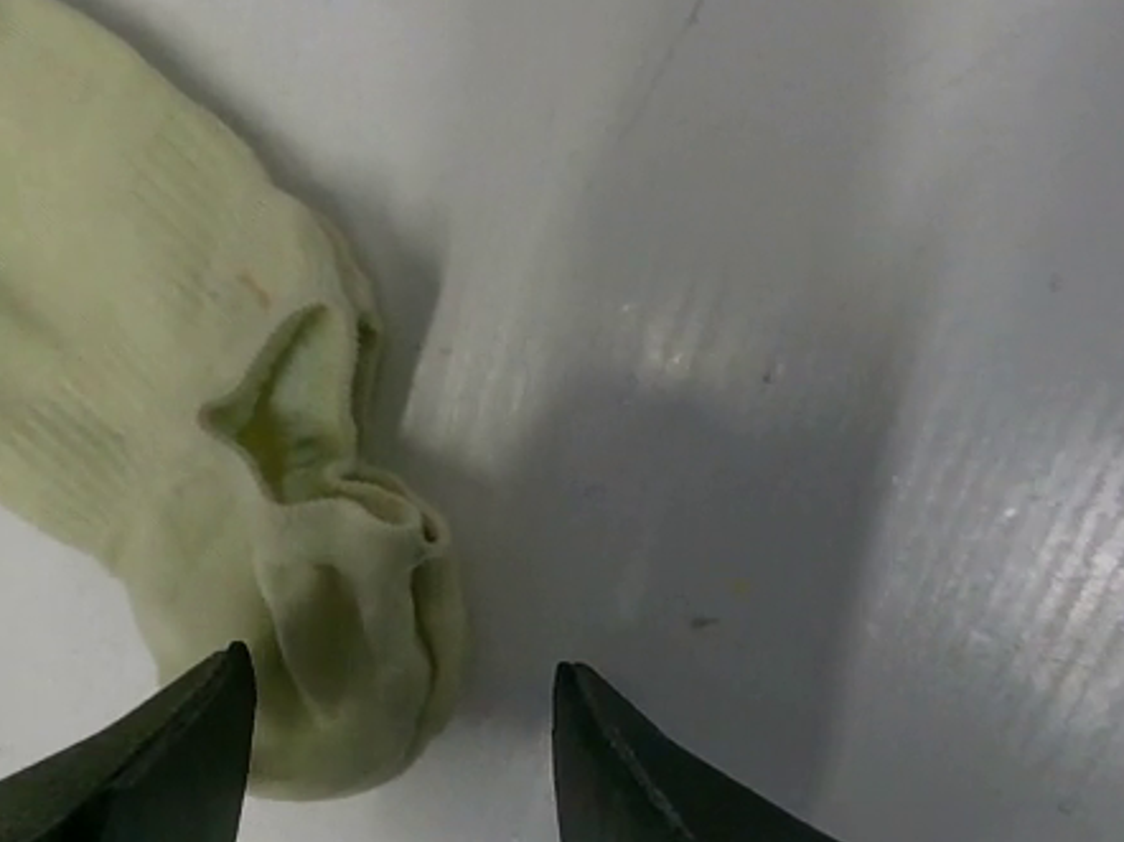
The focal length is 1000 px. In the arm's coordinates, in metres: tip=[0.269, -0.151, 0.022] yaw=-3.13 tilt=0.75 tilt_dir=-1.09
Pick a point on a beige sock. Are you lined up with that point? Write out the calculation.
Beige sock: at (29, 250)
Where the gripper would land if lowered vertically: (401, 682)
Error right in the image ≈ -0.069 m
Error up in the image ≈ 0.064 m
Image right, in the arm's axes = (cos(yaw), sin(yaw)) = (cos(-3.13), sin(-3.13)) = (-1.000, -0.012)
Image up, in the arm's axes = (-sin(yaw), cos(yaw)) = (0.012, -1.000)
Move = error right × image right + error up × image up = -0.069 × (-1.000, -0.012) + 0.064 × (0.012, -1.000) = (0.070, -0.063) m
Goal = tip + move = (0.269, -0.151) + (0.070, -0.063) = (0.339, -0.214) m
Distance to move = √(0.070² + (-0.063)²) = 0.094 m
Lined up (within 0.02 m)? 0.094 ≥ 0.02, so no
